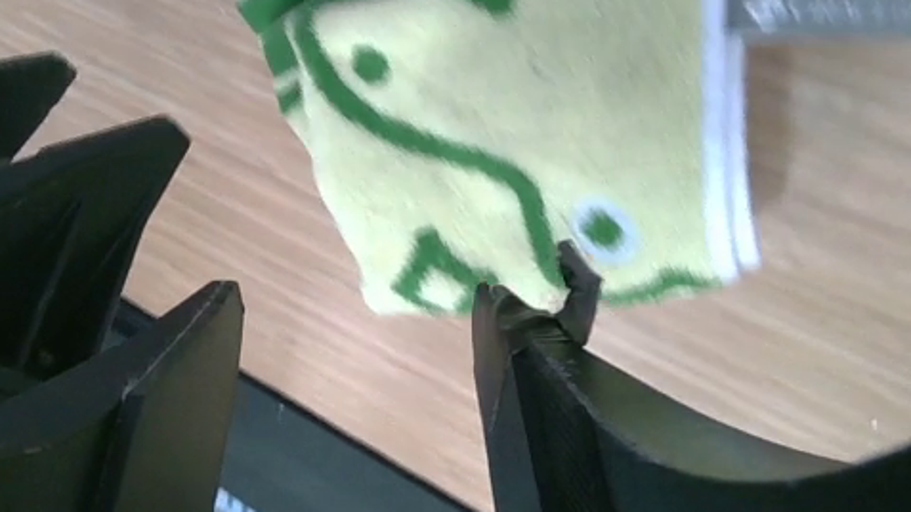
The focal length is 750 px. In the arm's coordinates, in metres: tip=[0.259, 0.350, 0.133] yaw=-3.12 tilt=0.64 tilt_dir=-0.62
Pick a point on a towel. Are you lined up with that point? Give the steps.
Towel: at (507, 85)
Where the gripper would land, going straight down: (501, 154)
Offset right in the image ≈ -0.002 m
Offset up in the image ≈ 0.020 m
Image right, in the arm's axes = (cos(yaw), sin(yaw)) = (cos(-3.12), sin(-3.12)) = (-1.000, -0.022)
Image up, in the arm's axes = (-sin(yaw), cos(yaw)) = (0.022, -1.000)
Move = offset right × image right + offset up × image up = -0.002 × (-1.000, -0.022) + 0.020 × (0.022, -1.000) = (0.002, -0.020) m
Goal = tip + move = (0.259, 0.350) + (0.002, -0.020) = (0.261, 0.330) m
Length of the move = √(0.002² + (-0.020)²) = 0.02010 m
Lined up (within 0.02 m)? 0.02010 ≥ 0.02, so no
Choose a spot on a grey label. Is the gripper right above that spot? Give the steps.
Grey label: at (774, 8)
Where the gripper would land, going straight down: (501, 154)
Offset right in the image ≈ 0.057 m
Offset up in the image ≈ 0.047 m
Image right, in the arm's axes = (cos(yaw), sin(yaw)) = (cos(-3.12), sin(-3.12)) = (-1.000, -0.022)
Image up, in the arm's axes = (-sin(yaw), cos(yaw)) = (0.022, -1.000)
Move = offset right × image right + offset up × image up = 0.057 × (-1.000, -0.022) + 0.047 × (0.022, -1.000) = (-0.056, -0.048) m
Goal = tip + move = (0.259, 0.350) + (-0.056, -0.048) = (0.203, 0.302) m
Length of the move = √((-0.056)² + (-0.048)²) = 0.074 m
Lined up (within 0.02 m)? 0.074 ≥ 0.02, so no
